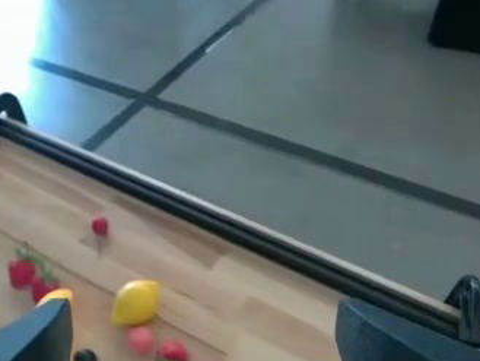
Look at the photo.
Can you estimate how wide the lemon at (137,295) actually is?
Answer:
4.6 cm.
